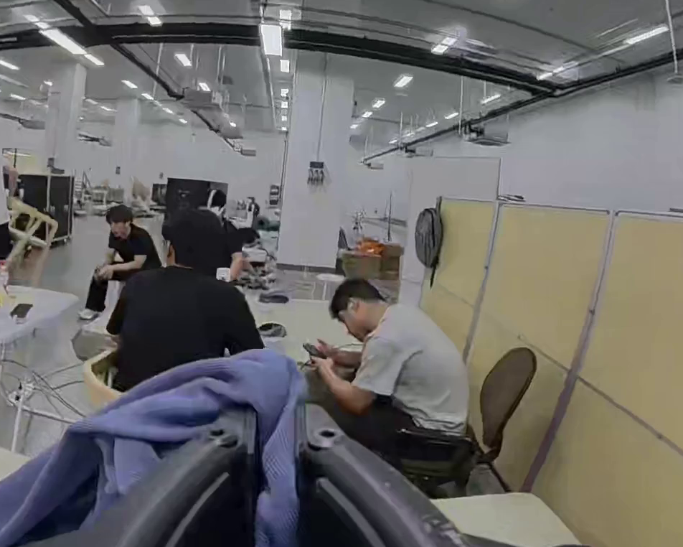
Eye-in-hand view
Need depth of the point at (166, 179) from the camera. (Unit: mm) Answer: 7274 mm
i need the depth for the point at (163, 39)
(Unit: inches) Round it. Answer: 203 in
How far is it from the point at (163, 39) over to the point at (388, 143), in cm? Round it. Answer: 459 cm
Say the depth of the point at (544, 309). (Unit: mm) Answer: 1768 mm
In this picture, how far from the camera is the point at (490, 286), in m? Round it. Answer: 2.33 m
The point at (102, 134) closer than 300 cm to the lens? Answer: nope
